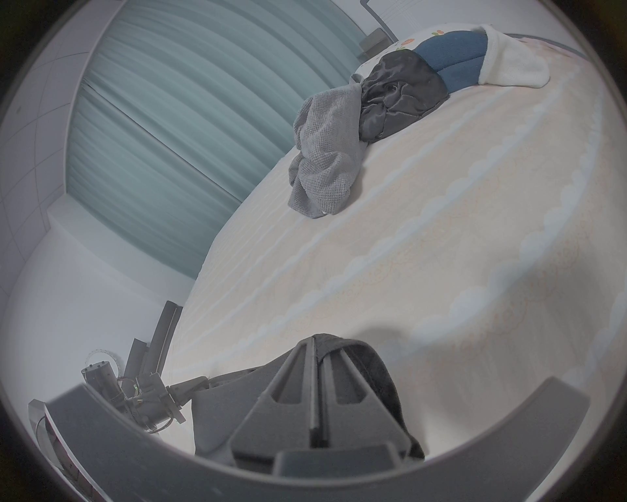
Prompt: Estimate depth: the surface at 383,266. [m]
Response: 0.130

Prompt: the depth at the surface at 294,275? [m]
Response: 0.210

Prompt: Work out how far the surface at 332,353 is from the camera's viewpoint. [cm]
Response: 7.1

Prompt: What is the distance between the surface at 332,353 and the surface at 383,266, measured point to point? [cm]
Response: 8.3

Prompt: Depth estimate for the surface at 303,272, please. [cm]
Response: 20.0

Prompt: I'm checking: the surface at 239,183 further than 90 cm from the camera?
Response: Yes.

